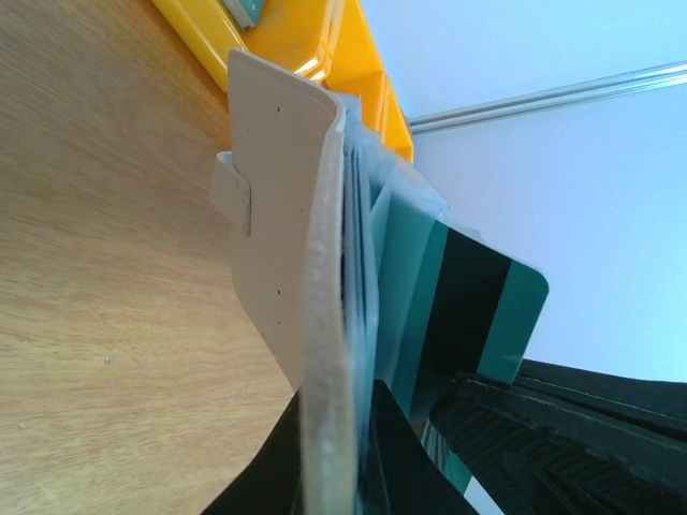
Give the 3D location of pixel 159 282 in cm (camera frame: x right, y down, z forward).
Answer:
(-10.8, 1.7, 24.9)

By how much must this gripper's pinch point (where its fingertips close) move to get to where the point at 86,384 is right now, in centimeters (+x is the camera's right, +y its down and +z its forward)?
(-12.4, 3.0, 10.8)

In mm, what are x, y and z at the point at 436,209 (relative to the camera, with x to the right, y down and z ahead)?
(20, -9, 90)

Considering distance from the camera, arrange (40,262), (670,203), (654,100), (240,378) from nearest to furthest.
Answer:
(40,262) < (240,378) < (670,203) < (654,100)

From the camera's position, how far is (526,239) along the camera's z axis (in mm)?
792

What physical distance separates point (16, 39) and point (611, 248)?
831 mm

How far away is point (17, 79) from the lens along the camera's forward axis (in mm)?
186

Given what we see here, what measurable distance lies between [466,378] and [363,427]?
0.090 ft

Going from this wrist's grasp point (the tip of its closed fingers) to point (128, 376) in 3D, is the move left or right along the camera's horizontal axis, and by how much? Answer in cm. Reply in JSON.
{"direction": "left", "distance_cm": 11.5}

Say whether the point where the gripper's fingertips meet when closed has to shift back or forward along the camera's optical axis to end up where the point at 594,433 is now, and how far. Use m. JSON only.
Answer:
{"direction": "back", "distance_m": 0.022}

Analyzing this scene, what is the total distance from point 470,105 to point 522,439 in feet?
2.98

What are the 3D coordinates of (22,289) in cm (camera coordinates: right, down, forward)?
(-13.8, 1.5, 18.0)

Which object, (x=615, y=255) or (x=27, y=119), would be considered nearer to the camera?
(x=27, y=119)

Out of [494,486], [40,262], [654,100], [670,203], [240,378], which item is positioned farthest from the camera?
[654,100]

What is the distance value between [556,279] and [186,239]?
27.17 inches

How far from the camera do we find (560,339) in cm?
73.0

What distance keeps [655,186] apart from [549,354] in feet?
1.14

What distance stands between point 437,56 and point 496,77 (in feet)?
0.45

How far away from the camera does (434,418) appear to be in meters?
0.09

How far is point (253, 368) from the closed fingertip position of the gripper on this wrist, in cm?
24.8

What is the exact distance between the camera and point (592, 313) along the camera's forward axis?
0.72 meters

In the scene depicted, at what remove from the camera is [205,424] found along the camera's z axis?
27.4 centimetres

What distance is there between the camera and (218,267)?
0.30m

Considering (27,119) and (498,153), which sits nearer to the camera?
(27,119)

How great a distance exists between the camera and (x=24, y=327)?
0.591ft

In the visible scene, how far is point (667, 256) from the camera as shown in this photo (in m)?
0.69

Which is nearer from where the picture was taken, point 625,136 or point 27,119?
point 27,119
